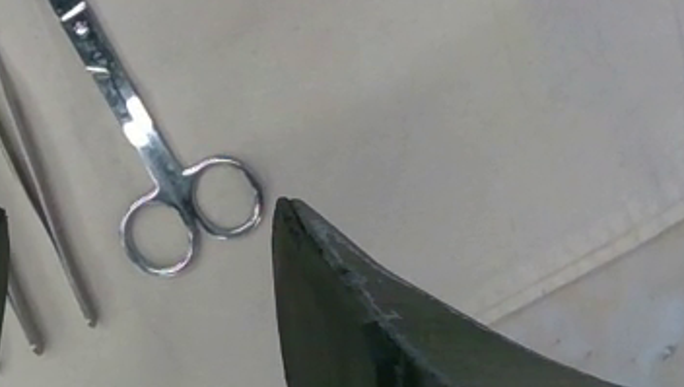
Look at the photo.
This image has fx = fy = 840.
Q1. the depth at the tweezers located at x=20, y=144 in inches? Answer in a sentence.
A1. The tweezers located at x=20, y=144 lies at roughly 11.0 inches from the camera.

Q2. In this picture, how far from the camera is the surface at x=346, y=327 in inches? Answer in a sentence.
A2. The distance between the lens and the surface at x=346, y=327 is 3.9 inches.

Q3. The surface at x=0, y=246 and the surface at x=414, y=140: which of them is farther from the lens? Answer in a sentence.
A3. Given the surface at x=0, y=246 and the surface at x=414, y=140, the farther one from the lens is the surface at x=414, y=140.

